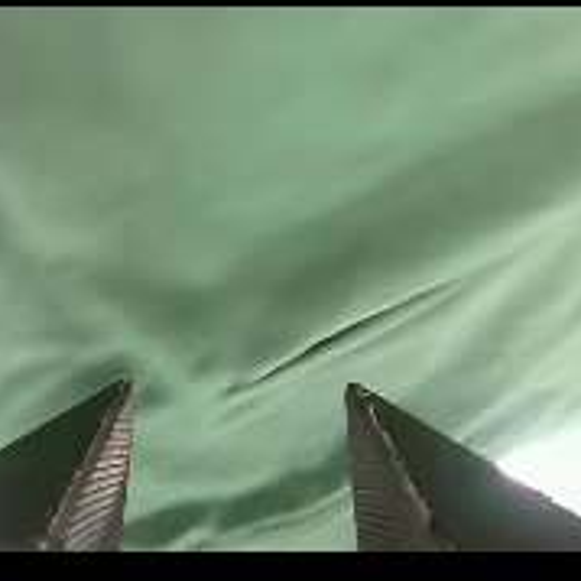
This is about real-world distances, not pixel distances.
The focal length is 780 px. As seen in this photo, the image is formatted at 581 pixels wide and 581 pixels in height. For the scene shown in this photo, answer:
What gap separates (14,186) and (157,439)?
0.114m

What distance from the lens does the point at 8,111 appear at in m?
0.162

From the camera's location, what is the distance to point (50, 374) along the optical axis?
216 mm

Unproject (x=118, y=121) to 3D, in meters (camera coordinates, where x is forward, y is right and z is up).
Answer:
(0.176, -0.039, 0.039)

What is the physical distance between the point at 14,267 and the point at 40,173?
27mm

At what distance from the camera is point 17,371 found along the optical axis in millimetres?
209

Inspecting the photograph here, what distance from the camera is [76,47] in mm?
160

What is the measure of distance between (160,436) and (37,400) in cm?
5.2

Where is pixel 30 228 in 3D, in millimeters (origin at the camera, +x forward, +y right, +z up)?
(183, -62, 15)

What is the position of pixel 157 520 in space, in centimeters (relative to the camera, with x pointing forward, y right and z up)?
(28.9, -5.0, -8.6)

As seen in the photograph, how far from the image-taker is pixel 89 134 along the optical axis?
17.5 cm

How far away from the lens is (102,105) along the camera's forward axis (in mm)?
172

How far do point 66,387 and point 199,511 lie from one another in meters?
0.101

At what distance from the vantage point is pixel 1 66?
15.5cm

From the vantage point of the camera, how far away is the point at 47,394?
0.721ft

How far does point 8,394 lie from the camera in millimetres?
212
